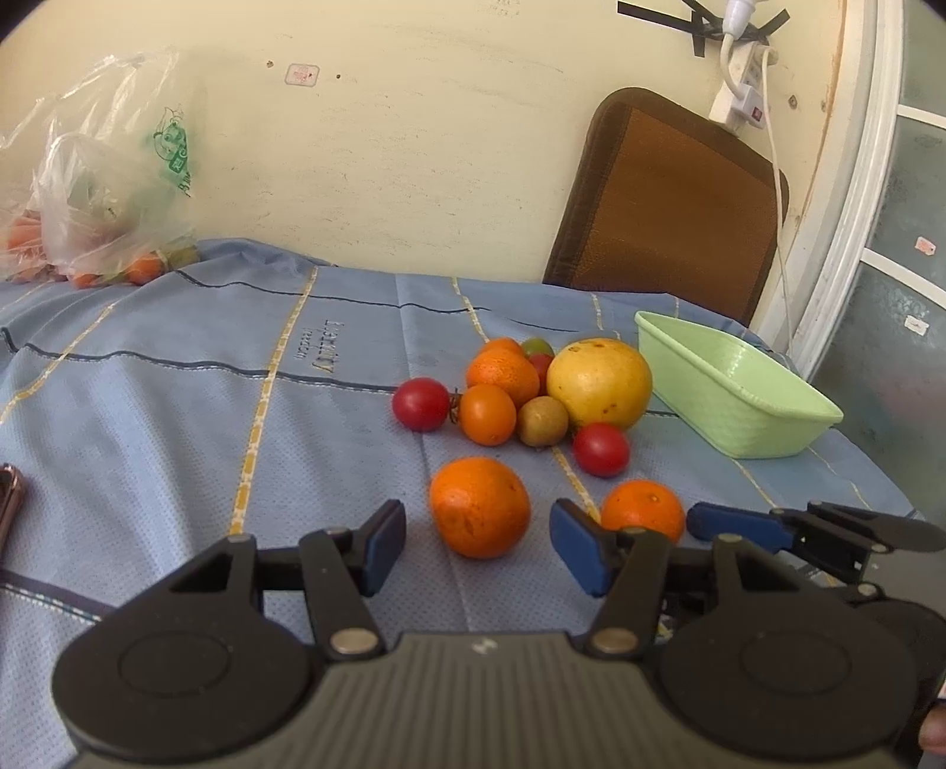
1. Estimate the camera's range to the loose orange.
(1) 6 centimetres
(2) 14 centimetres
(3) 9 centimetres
(2) 14 centimetres
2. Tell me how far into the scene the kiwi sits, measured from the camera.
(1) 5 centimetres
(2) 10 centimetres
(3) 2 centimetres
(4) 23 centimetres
(4) 23 centimetres
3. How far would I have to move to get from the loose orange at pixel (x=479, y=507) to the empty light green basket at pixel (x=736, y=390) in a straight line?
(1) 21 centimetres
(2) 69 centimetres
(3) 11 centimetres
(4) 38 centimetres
(1) 21 centimetres
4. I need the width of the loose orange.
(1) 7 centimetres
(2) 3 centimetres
(2) 3 centimetres
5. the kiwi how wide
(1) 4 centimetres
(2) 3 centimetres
(2) 3 centimetres
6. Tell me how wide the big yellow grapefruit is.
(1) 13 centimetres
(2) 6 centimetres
(2) 6 centimetres
